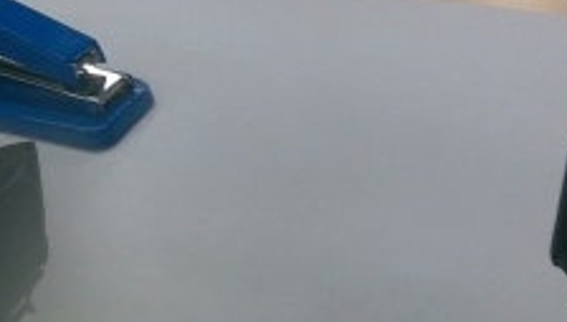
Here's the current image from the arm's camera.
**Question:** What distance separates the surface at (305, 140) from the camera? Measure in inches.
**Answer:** 9.8

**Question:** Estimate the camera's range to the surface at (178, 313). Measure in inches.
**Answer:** 7.0

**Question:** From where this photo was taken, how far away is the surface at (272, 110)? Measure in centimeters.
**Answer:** 26.9

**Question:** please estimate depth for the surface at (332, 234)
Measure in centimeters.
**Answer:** 20.6

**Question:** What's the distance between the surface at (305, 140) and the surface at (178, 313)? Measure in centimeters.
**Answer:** 10.2

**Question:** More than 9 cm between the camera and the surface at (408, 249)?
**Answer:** yep

